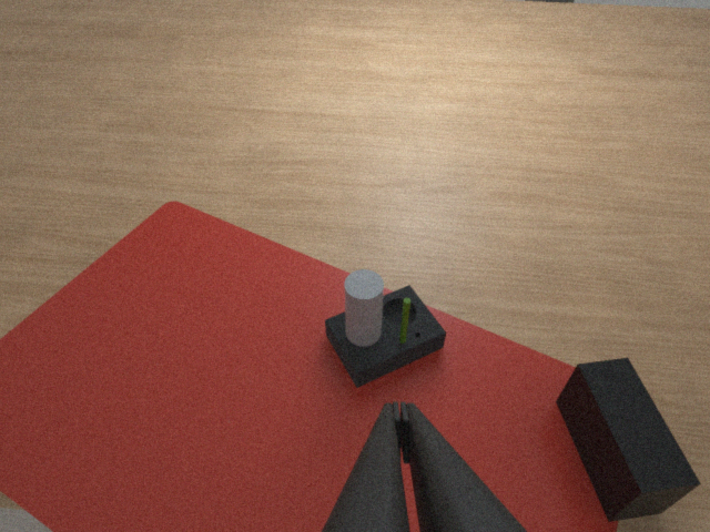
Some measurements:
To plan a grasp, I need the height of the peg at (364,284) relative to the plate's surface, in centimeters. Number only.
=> 6.0
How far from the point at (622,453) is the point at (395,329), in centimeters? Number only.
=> 18.2
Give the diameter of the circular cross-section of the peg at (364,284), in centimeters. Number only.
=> 2.9
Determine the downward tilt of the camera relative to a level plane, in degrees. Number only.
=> 48
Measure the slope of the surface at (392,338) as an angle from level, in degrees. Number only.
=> 0
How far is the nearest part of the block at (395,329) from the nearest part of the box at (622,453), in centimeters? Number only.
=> 9.7
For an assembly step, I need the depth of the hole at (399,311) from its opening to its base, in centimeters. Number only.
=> 0.9
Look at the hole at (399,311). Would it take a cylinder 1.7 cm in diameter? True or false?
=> true
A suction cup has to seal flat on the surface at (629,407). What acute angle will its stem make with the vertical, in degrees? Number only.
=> 0
